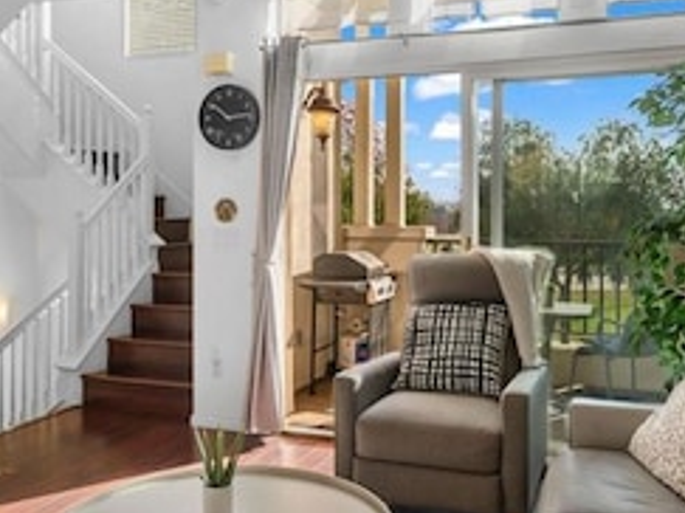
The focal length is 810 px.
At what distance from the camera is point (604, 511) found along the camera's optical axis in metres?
2.26

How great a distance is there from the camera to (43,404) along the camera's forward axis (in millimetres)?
5036

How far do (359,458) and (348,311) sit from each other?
9.33 feet

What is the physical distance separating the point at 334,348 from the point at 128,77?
11.0 feet

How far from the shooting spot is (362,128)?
18.9 ft

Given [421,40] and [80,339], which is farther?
[80,339]

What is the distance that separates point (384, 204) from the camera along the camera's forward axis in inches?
221

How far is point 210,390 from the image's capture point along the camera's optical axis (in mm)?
4715

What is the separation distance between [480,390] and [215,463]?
1.55 meters

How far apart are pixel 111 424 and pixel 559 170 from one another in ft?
9.70

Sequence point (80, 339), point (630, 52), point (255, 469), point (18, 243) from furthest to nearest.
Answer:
point (18, 243) > point (80, 339) > point (630, 52) > point (255, 469)

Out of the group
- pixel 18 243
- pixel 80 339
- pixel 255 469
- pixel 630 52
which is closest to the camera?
pixel 255 469

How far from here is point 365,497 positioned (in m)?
2.39

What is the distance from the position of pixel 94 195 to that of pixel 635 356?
3970 millimetres

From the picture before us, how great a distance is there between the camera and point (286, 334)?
469 cm

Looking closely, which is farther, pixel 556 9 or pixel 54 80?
pixel 54 80

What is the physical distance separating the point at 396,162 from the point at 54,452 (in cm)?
268

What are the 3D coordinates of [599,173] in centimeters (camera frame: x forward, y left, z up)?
(400, -127, 42)

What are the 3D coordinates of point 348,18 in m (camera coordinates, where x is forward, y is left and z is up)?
(4.38, -0.03, 1.31)

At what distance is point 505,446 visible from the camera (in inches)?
117

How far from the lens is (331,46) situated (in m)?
4.39

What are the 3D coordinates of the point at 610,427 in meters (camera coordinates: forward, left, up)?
(2.83, -0.93, -0.59)

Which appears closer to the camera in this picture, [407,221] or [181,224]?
[407,221]
